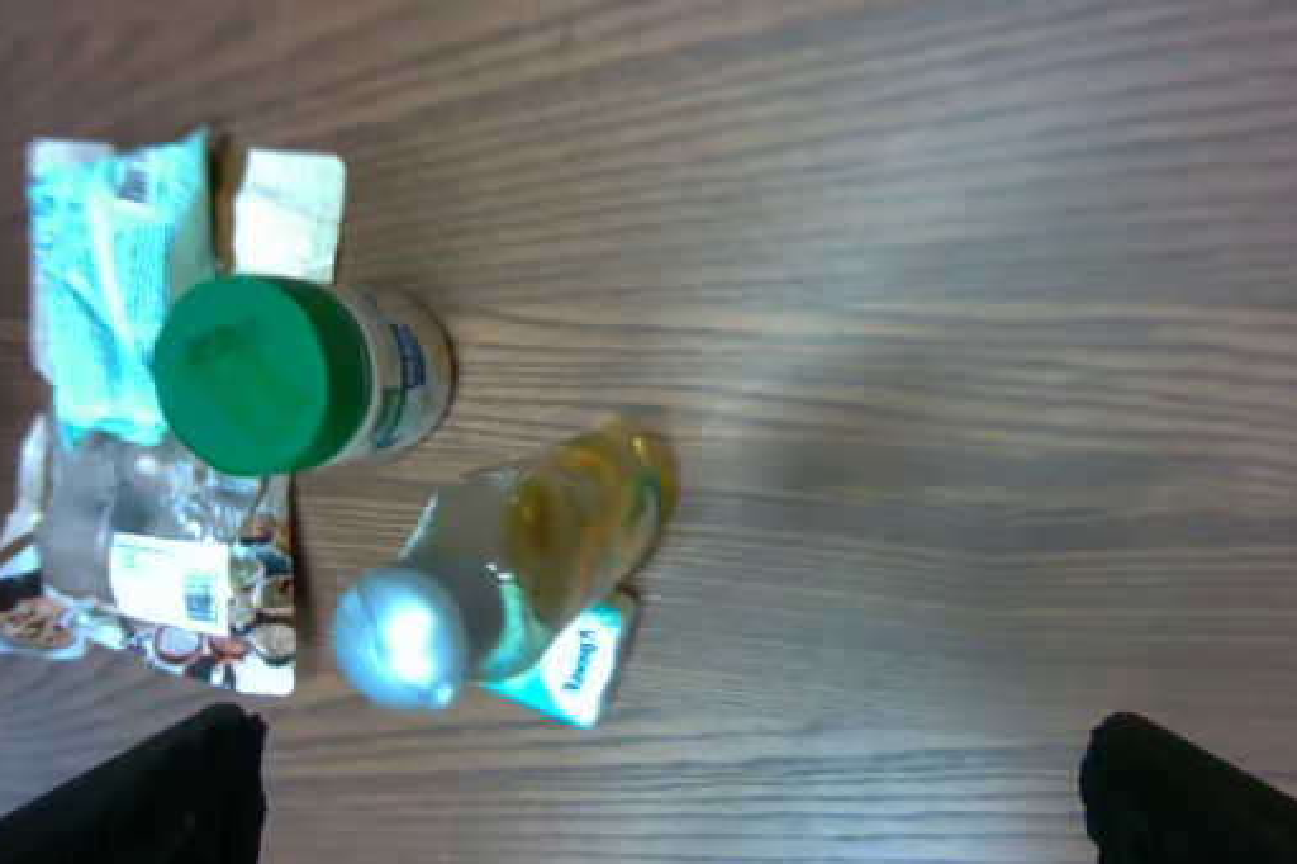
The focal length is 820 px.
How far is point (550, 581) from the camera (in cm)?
20.6
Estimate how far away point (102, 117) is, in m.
0.358
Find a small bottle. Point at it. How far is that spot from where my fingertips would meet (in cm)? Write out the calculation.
Where the fingertips would meet: at (692, 754), depth ~ 9.5 cm
Small bottle: at (535, 533), depth ~ 20.4 cm
Forward = object depth - fingertip depth = 20.4 - 9.5 = 10.9 cm
Right of the fingertips ~ -3.9 cm
Down from the fingertips ~ -1.5 cm
Distance = sqrt(forward**2 + right**2 + down**2) = sqrt(10.9**2 + (-3.9)**2 + (-1.5)**2) = 11.7 cm
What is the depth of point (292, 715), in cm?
37.5
